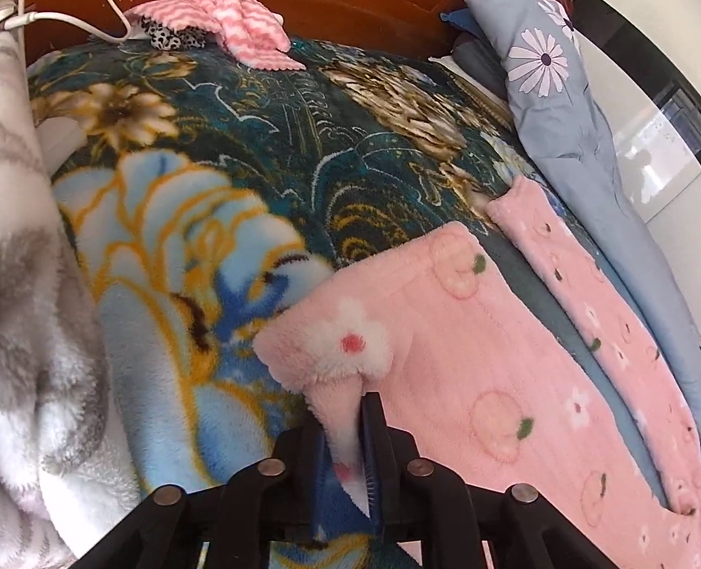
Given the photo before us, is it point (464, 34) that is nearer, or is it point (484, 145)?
point (484, 145)

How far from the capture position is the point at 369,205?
21.6 centimetres

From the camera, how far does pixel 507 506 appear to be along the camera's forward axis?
0.194 ft

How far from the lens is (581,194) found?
1.639 feet

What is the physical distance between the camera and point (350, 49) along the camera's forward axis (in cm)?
44.5

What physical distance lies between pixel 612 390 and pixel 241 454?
1.161ft

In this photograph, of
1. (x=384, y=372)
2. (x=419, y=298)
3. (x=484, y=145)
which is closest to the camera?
(x=384, y=372)

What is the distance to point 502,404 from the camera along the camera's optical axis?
158 millimetres

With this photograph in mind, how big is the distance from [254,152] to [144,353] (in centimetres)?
13.2

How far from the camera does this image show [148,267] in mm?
119

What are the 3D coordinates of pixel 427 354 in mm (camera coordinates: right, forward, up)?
(36, 153, -32)

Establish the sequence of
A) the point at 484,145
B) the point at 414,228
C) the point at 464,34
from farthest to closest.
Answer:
1. the point at 464,34
2. the point at 484,145
3. the point at 414,228

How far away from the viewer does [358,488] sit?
10.0cm

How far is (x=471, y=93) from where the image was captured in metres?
0.622

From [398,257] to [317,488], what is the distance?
0.396 ft

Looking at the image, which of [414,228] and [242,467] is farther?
[414,228]

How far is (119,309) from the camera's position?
0.105m

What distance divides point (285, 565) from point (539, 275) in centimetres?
30.9

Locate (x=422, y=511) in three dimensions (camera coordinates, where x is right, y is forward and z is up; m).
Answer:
(0.017, 0.064, -0.051)

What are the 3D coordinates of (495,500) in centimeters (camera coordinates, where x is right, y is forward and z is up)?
(3.6, 6.5, -5.2)

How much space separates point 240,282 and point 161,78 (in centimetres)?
18.5

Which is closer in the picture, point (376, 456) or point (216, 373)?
point (376, 456)
